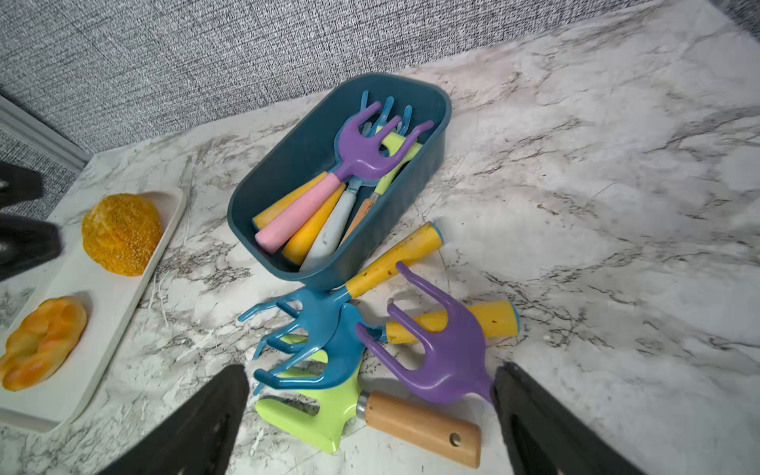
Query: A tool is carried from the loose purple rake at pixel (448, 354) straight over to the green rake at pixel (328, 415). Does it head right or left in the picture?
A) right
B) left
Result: B
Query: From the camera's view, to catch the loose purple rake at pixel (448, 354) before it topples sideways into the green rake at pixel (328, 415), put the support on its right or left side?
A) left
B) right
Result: A
